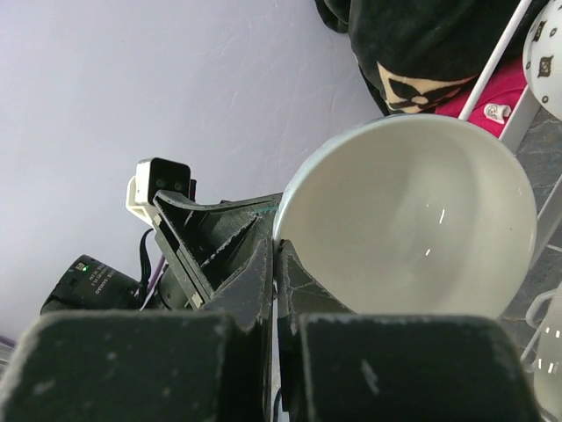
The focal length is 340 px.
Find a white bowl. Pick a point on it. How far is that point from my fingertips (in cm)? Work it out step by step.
Where the fingertips would meet: at (276, 251), depth ≈ 14.9 cm
White bowl: at (408, 214), depth ≈ 17.8 cm
Ahead = object depth - fingertip depth = 17.8 - 14.9 = 2.9 cm
Right of the fingertips ≈ 6.8 cm
Down from the fingertips ≈ -1.5 cm
Distance = sqrt(ahead^2 + right^2 + down^2) = sqrt(2.9^2 + 6.8^2 + (-1.5)^2) = 7.5 cm
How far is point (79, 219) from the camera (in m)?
0.61
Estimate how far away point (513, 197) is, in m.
0.15
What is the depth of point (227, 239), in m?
0.23
